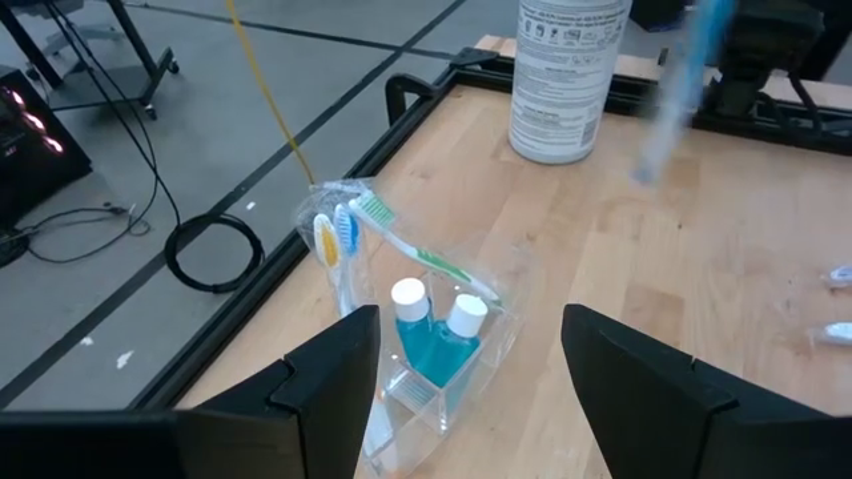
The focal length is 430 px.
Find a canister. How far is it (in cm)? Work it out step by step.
Position in the image: (566, 73)
Endpoints: (513, 76), (609, 84)
Apparent size = sqrt((609 - 513)**2 + (84 - 76)**2) = 96 px
Actual size ~ 10.1 cm
Distance from the camera = focal length * actual size / apparent size = 430 * 10.1 / 96 = 45.2 cm
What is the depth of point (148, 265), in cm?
159.1
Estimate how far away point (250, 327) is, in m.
0.38
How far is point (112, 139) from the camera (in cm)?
219.3
